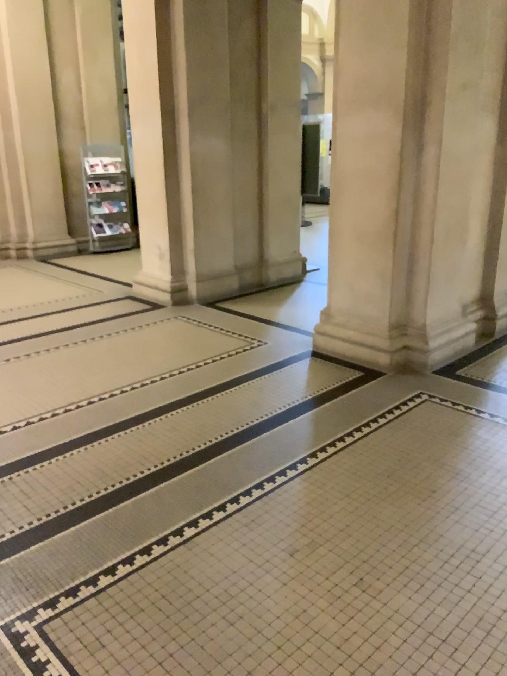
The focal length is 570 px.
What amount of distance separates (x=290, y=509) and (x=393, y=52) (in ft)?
9.35

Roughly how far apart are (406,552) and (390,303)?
6.94 ft

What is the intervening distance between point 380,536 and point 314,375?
1.76m

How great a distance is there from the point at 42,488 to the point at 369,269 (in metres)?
2.60

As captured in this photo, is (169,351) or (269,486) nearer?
(269,486)

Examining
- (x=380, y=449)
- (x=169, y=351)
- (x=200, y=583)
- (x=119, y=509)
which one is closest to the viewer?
(x=200, y=583)

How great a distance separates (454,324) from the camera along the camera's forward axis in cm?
436

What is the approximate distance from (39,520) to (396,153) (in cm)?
300

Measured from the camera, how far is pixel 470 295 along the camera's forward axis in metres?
4.52

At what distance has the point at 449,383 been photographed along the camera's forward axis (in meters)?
3.82

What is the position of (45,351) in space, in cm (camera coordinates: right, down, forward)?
(-165, 16, 450)

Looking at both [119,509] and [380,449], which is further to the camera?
[380,449]

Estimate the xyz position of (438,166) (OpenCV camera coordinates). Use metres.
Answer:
(1.24, -1.09, 3.77)

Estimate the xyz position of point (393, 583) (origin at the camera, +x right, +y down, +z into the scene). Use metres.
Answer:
(0.51, 0.92, 2.06)

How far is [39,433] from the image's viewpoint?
320cm

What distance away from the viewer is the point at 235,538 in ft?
7.58

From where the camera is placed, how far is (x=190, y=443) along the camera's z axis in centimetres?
308

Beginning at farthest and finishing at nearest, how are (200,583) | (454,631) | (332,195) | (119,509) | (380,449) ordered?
(332,195), (380,449), (119,509), (200,583), (454,631)

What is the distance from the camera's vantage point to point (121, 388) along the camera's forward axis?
3.81 metres

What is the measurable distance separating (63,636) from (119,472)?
99 cm

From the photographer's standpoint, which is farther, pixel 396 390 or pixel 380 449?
pixel 396 390

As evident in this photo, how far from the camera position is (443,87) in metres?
3.61

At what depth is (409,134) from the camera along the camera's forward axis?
371 cm
